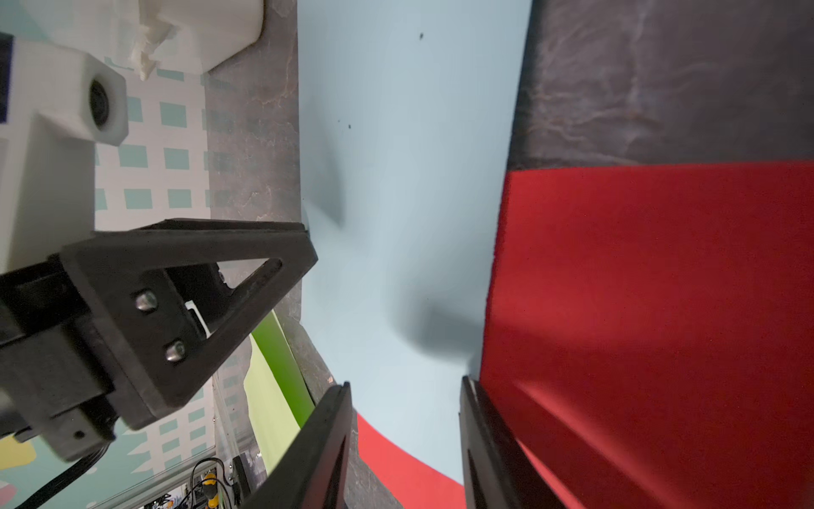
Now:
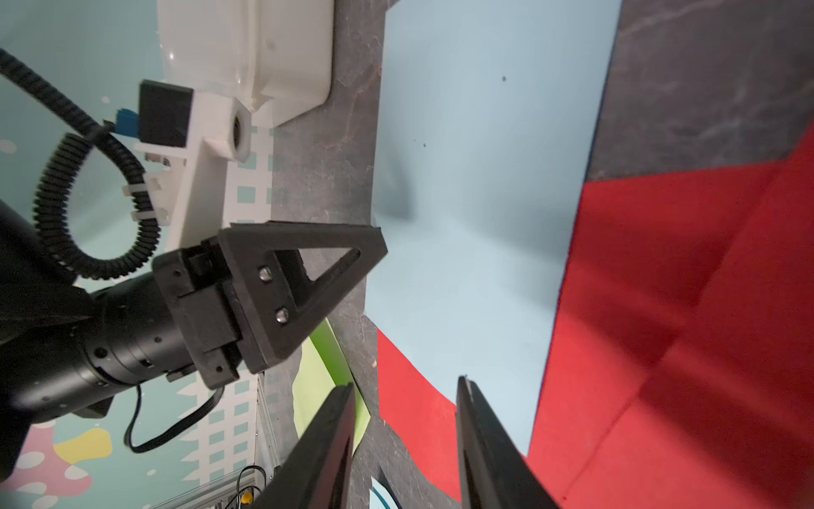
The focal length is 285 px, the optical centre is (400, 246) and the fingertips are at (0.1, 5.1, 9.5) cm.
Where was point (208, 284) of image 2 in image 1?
[49, 325]
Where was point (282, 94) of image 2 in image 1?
[194, 27]
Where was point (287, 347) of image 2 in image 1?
[184, 391]
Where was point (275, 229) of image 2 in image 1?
[158, 240]
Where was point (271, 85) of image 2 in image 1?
[170, 10]
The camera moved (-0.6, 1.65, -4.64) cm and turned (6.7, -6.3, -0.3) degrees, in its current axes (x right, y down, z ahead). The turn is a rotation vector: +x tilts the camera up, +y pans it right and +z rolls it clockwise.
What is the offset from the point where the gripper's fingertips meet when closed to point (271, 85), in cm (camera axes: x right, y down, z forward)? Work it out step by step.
Match in image 1: (170, 10)
Lens distortion: small
With the camera's turn undone = (170, 10) rotated by (-6.7, 6.3, 0.3) degrees = (234, 75)
Parallax in x = 234 - 271 = -37 px
Pixels from centre = 234 - 400 = -166 px
Depth = (focal length · move right - pixels from centre · move ahead) / parallax = (285 · (-0.6) - (-166) · (-4.64)) / (-37) = (-171 - 770.24) / (-37) = -941.24 / (-37) = 25.4 cm
Right of the camera ≈ -11.5 cm
Down from the camera ≈ -13.4 cm
Offset = (right, down, depth) - fingertips = (-11.5, -13.4, 25.4) - (0.1, 5.1, 9.5) = (-11.6, -18.5, 15.9) cm
Would closing now pinch that exact spot? no
